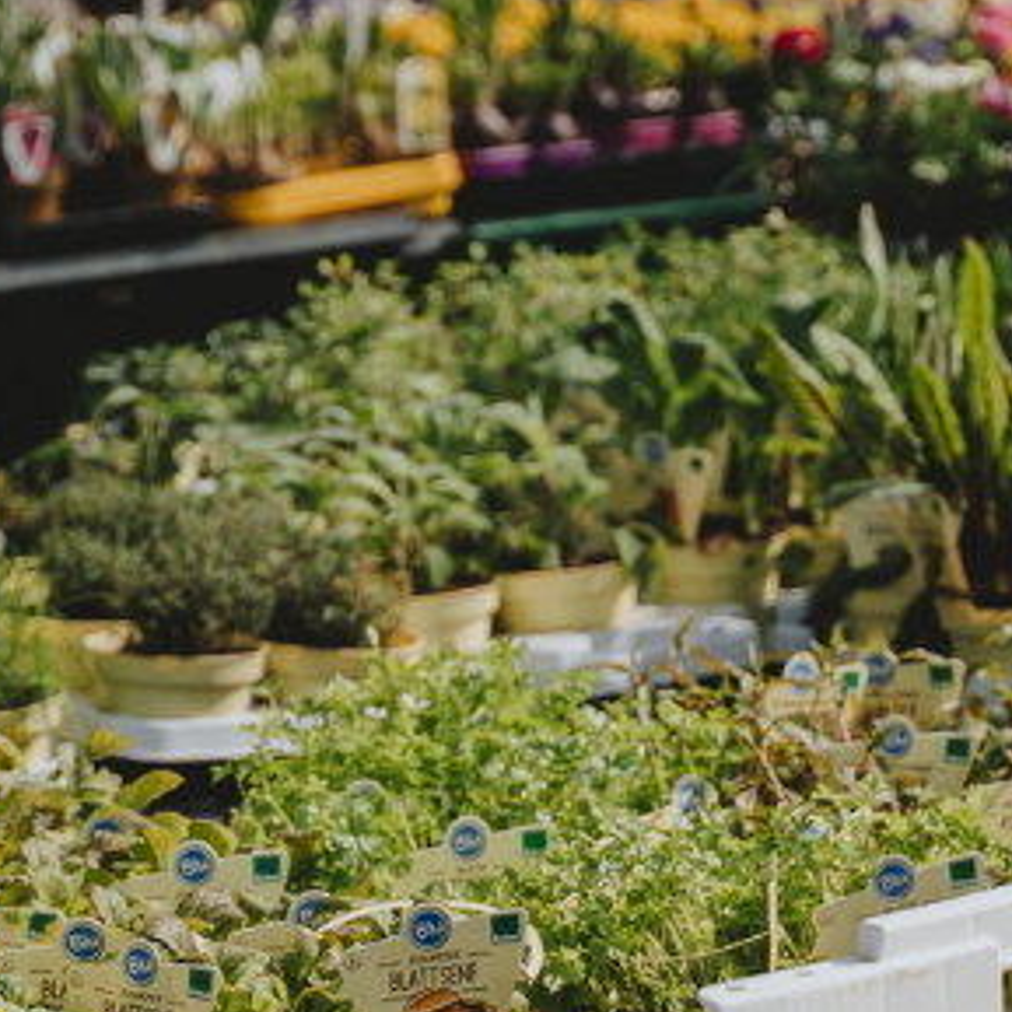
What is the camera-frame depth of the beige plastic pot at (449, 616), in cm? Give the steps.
Opposite edges: (399, 626), (499, 606)
Physical span parallel to the image plane ≈ 11.1 cm
Span in the image = √((499 - 399)² + (626 - 606)²) = 102 px
Focal length ≈ 4290 px
Depth = focal length · physical span / span in the image = 4290 · 11.1 / 102 = 466.9 cm
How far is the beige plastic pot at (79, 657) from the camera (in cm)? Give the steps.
Opposite edges: (36, 628), (129, 628)
Physical span parallel to the image plane ≈ 10.0 cm
Span in the image = 129 - 36 = 93 px
Depth = focal length · physical span / span in the image = 4290 · 10.0 / 93 = 461.3 cm
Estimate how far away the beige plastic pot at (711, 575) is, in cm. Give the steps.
Opposite edges: (655, 569), (768, 577)
Physical span parallel to the image plane ≈ 12.9 cm
Span in the image = √((768 - 655)² + (577 - 569)²) = 113 px
Depth = focal length · physical span / span in the image = 4290 · 12.9 / 113 = 489.7 cm
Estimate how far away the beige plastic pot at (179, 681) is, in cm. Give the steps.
Opposite edges: (94, 671), (263, 672)
Physical span parallel to the image plane ≈ 17.8 cm
Span in the image = √((263 - 94)² + (672 - 671)²) = 169 px
Depth = focal length · physical span / span in the image = 4290 · 17.8 / 169 = 451.8 cm
